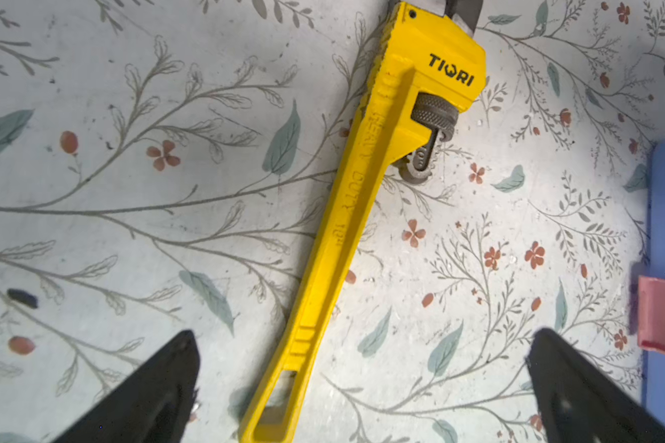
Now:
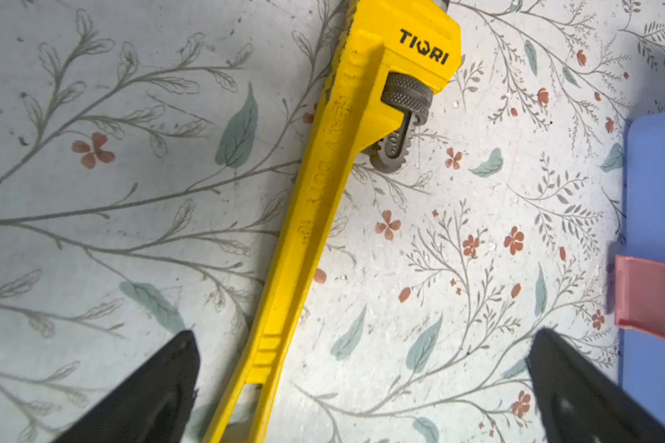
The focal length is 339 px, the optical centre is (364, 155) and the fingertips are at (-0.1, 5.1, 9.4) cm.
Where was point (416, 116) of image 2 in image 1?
[442, 133]
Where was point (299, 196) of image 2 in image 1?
[335, 202]
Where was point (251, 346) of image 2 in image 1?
[288, 335]
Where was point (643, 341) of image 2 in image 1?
out of view
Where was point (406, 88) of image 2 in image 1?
[434, 107]
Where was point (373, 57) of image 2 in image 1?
[404, 79]
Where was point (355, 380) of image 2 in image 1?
[379, 377]
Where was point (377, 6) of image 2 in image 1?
[409, 33]
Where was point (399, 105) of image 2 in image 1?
[427, 122]
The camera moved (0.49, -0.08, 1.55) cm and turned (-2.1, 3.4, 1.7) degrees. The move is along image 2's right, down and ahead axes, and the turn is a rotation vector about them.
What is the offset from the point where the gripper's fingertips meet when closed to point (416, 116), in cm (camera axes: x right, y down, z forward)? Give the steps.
Same point in image 1: (442, 133)
Lens distortion: small
Without the rotation = (442, 133) rotated by (2.1, -3.4, -1.7) degrees = (420, 119)
Shift in x = 420 - 416 = 4 px, too small to triangulate
Depth by eye ~ 16.6 cm
Right of the camera = (x - centre x) * depth / focal length = (416 - 364) * 16.6 / 339 = 2.5 cm
Down from the camera = (y - centre y) * depth / focal length = (116 - 155) * 16.6 / 339 = -1.9 cm
From the fingertips = (right, down, depth) - fingertips = (2.5, -1.9, 16.6) - (-0.1, 5.1, 9.4) = (2.6, -7.0, 7.2) cm
Between the fingers? no
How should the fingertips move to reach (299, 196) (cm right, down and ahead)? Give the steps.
Same point in image 1: (335, 202)
Lens distortion: small
Without the rotation = (335, 202) rotated by (2.1, -3.4, -1.7) degrees = (316, 191)
Shift in x = 316 - 299 = 17 px
Pixels from centre = 316 - 364 = -48 px
Depth = (focal length * move right - pixels from centre * move ahead) / shift = (339 * 0.49 - (-48) * 1.55) / 17 = (166.11 - (-74.4)) / 17 = 240.51 / 17 = 14.1 cm
Right of the camera = (x - centre x) * depth / focal length = (299 - 364) * 14.1 / 339 = -2.7 cm
Down from the camera = (y - centre y) * depth / focal length = (196 - 155) * 14.1 / 339 = 1.7 cm
From the fingertips = (right, down, depth) - fingertips = (-2.7, 1.7, 14.1) - (-0.1, 5.1, 9.4) = (-2.6, -3.4, 4.7) cm
Between the fingers? no
